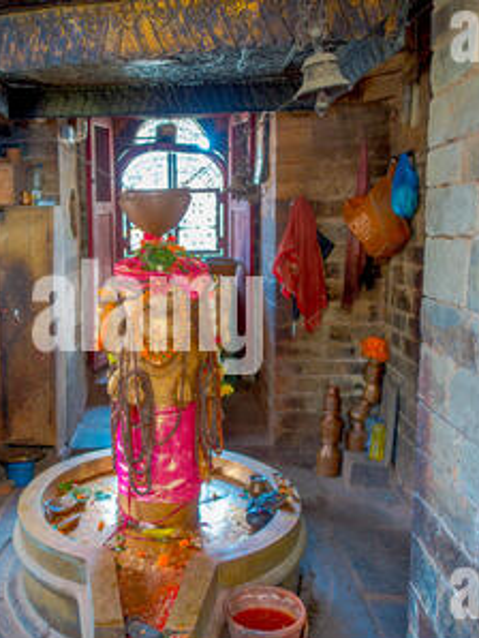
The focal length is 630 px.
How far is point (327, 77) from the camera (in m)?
2.77
